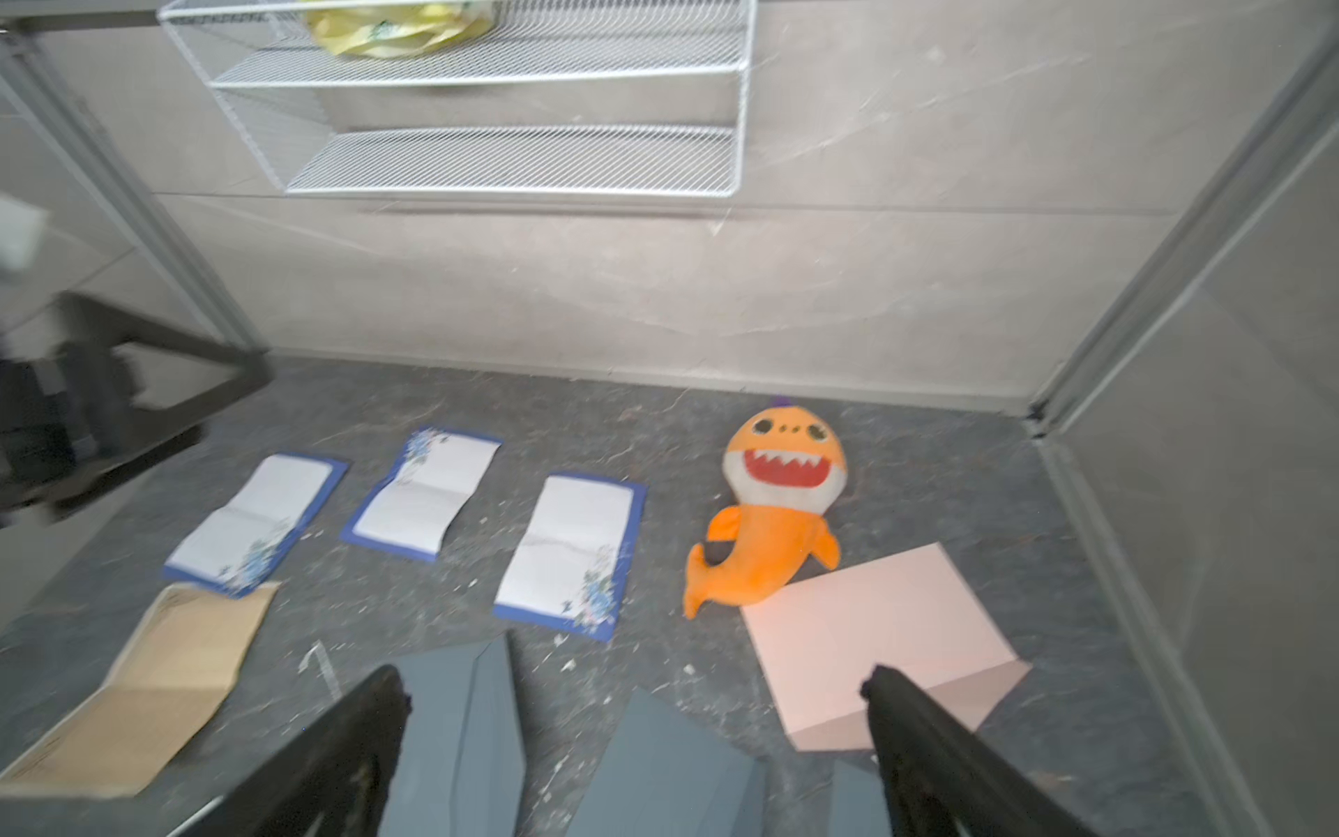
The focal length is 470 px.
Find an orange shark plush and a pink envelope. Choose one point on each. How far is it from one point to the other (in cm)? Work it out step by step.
Orange shark plush: pixel (782, 508), depth ≈ 44.4 cm
Pink envelope: pixel (876, 630), depth ≈ 44.0 cm
Gap across the image ≈ 13.8 cm
Depth gap = 44.4 - 44.0 = 0.4 cm
Straight-line distance = √(gap across the image² + depth gap²) = √(13.8² + 0.4²) = 13.8 cm
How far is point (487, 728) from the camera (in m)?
0.407
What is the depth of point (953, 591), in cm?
46.0
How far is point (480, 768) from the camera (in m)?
0.389
